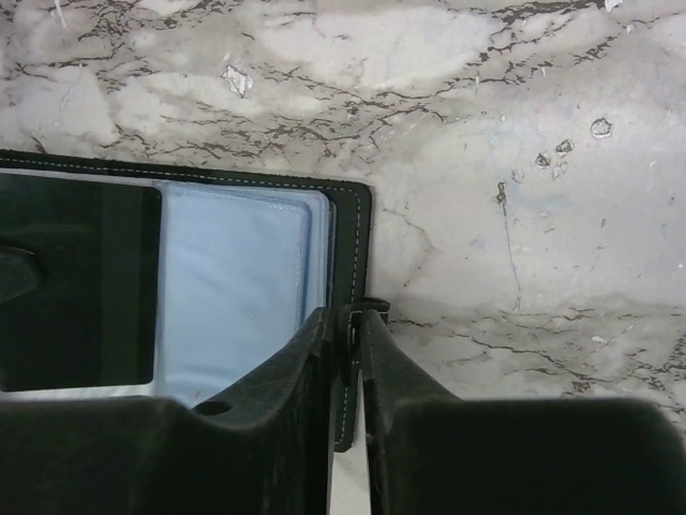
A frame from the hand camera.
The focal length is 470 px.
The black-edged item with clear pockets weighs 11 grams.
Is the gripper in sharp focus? No, it's somewhat blurry
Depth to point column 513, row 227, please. 0.150 metres
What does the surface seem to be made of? It looks like marble or a marble-patterned material.
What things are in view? Gripper jaws, a stitched black-edged case with clear pockets, a marbled surface
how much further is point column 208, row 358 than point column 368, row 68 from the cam 0.030 metres
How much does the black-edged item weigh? 11 grams
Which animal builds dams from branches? The beaver
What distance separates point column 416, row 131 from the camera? 0.152 metres
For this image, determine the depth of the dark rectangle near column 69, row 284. 0.173 metres
